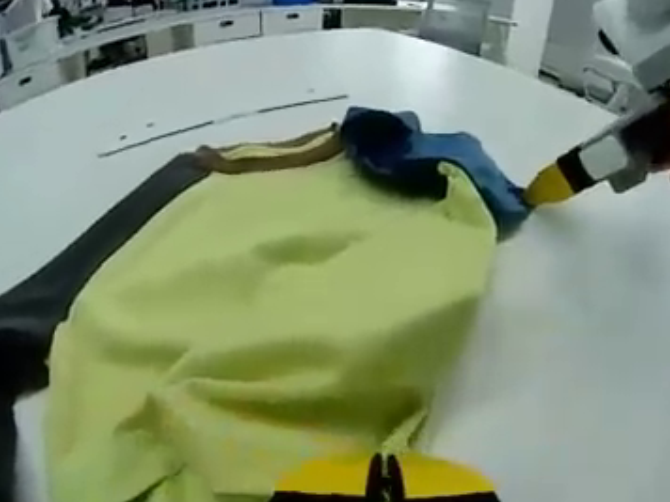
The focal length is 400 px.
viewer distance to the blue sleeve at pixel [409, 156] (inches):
11
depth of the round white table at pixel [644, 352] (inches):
6
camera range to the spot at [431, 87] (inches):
20
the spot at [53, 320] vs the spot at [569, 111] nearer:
spot at [53, 320]
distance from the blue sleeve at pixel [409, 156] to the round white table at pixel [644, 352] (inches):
8
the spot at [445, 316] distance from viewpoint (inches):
6
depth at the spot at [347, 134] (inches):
12
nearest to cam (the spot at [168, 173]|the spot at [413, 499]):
spot at [413, 499]
